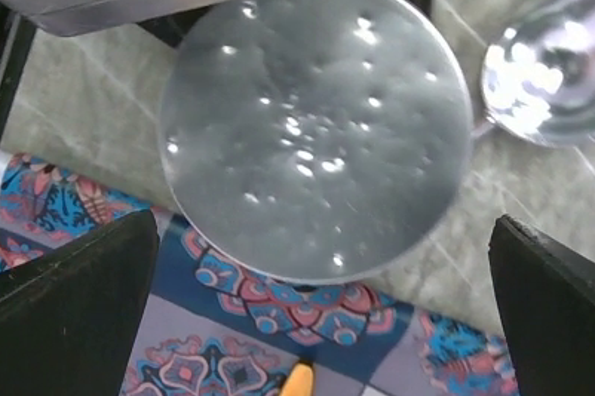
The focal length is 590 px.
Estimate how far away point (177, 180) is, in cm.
15.7
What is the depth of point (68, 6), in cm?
8.8
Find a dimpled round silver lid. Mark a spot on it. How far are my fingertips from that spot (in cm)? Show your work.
Where the fingertips would meet: at (318, 228), depth ≈ 14.9 cm
Dimpled round silver lid: at (316, 113), depth ≈ 15.2 cm
Ahead = object depth - fingertip depth = 15.2 - 14.9 = 0.3 cm
Right of the fingertips ≈ -0.1 cm
Down from the fingertips ≈ -2.9 cm
Straight-line distance = √(ahead² + right² + down²) = √(0.3² + (-0.1)² + (-2.9)²) = 2.9 cm
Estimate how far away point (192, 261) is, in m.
0.26
